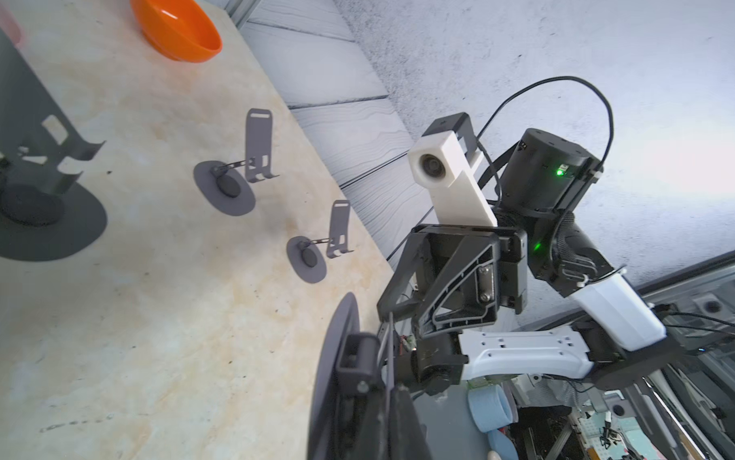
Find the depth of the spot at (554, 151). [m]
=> 0.210
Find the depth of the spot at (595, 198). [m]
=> 0.564
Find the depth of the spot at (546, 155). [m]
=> 0.214
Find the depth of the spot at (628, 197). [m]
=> 0.544
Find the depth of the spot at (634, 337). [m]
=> 0.333
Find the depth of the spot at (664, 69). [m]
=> 0.472
